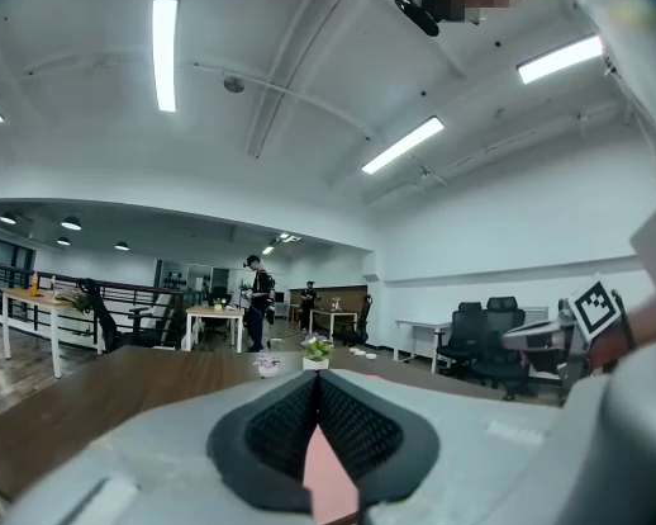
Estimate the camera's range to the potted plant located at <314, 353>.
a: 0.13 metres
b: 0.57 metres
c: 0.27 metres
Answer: b
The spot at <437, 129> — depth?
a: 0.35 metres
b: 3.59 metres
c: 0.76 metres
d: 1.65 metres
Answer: d
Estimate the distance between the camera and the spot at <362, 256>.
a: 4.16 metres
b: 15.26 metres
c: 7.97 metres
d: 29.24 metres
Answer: a
